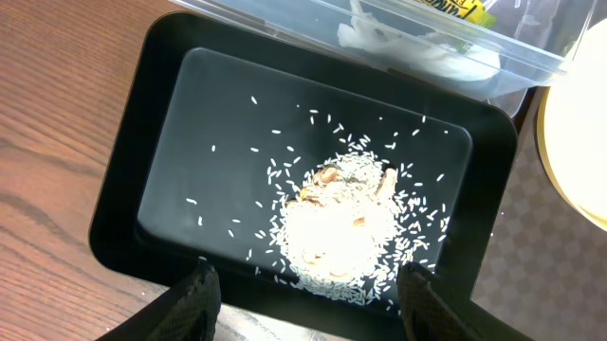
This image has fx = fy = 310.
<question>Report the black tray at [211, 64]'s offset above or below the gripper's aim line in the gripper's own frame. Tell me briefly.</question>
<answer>You'd move 40 millimeters up.</answer>
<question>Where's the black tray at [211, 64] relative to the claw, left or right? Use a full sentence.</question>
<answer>Relative to the end effector, the black tray at [211, 64] falls on the left.</answer>
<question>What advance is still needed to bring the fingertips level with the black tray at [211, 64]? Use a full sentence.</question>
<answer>Projected onto the approach axis, the distance from the fingertips to the black tray at [211, 64] comes to 189 millimeters.</answer>
